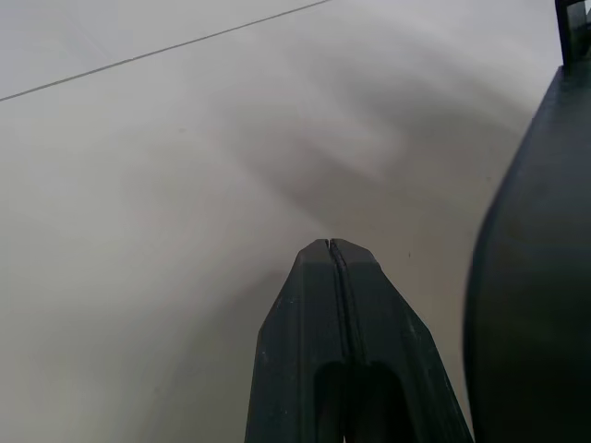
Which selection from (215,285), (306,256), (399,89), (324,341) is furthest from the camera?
(399,89)

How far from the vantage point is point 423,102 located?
0.626 ft

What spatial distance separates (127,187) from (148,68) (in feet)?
0.22

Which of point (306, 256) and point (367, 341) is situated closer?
point (367, 341)

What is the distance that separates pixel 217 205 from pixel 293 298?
0.205ft

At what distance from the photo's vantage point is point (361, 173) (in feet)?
0.48

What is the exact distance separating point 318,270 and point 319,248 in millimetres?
14

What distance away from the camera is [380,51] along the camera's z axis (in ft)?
0.70

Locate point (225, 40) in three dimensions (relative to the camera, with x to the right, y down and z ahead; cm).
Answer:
(-3.5, -9.1, 18.1)

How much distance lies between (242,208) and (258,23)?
0.13 m

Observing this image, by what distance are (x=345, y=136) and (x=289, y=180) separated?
0.128 feet

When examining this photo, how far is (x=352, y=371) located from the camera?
58 millimetres

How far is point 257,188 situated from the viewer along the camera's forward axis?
0.428 feet

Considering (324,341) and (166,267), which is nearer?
(324,341)

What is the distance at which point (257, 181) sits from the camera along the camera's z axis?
13.2 centimetres

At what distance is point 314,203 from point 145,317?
0.07 meters

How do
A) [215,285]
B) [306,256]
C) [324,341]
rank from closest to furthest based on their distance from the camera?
[324,341]
[306,256]
[215,285]

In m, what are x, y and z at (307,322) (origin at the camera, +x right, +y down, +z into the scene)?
(0.002, 0.017, 0.063)

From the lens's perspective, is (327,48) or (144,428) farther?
(327,48)

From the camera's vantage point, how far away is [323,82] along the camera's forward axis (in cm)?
17.9

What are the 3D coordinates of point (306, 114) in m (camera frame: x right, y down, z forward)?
(0.005, -0.047, 0.160)

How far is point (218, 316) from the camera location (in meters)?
0.10

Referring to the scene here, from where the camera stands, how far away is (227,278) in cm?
10.7
